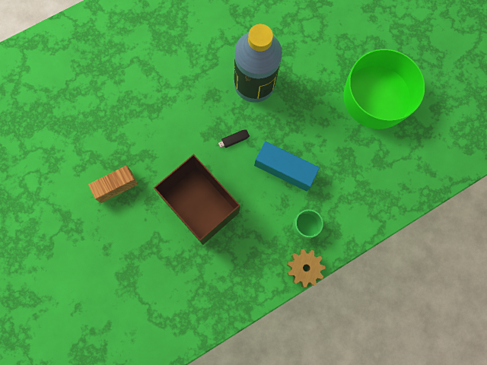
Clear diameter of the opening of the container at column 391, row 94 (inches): 4.1
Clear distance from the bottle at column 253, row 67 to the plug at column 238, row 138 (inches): 1.8
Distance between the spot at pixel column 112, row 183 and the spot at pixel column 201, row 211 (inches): 5.1
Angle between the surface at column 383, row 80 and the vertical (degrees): 90
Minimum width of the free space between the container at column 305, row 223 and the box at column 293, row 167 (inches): 1.2
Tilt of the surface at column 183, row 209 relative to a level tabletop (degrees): 0
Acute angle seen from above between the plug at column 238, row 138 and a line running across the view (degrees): 25
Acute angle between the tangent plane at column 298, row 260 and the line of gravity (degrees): 89
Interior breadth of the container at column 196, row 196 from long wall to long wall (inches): 2.6
